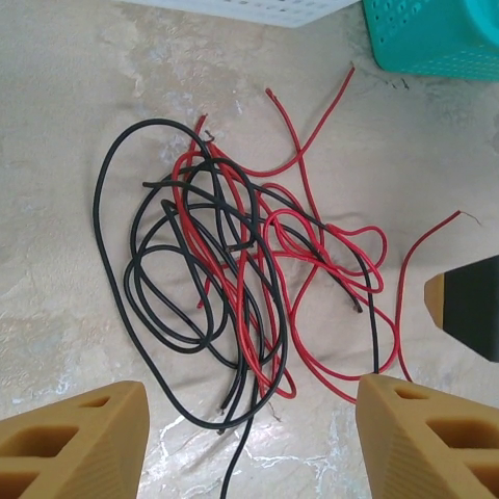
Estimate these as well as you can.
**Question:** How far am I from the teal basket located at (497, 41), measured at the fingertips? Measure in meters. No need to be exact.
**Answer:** 0.28

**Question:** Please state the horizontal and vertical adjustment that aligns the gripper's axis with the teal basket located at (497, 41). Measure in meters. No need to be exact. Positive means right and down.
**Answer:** 0.16, -0.08

